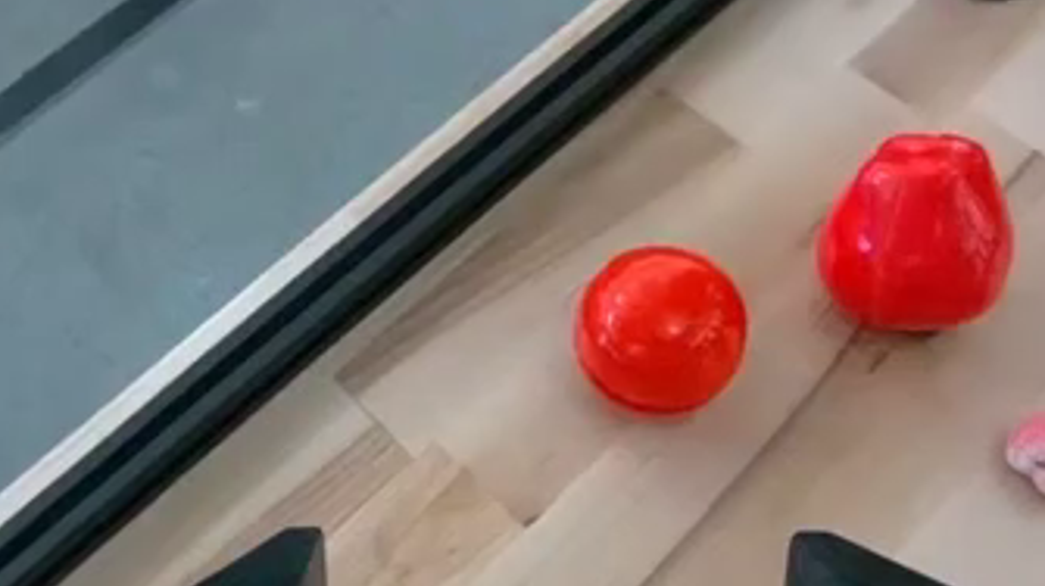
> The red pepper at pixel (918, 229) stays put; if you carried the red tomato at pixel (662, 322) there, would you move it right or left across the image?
right
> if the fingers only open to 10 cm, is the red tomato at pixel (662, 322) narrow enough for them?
yes
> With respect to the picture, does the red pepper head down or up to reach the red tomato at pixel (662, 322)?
down
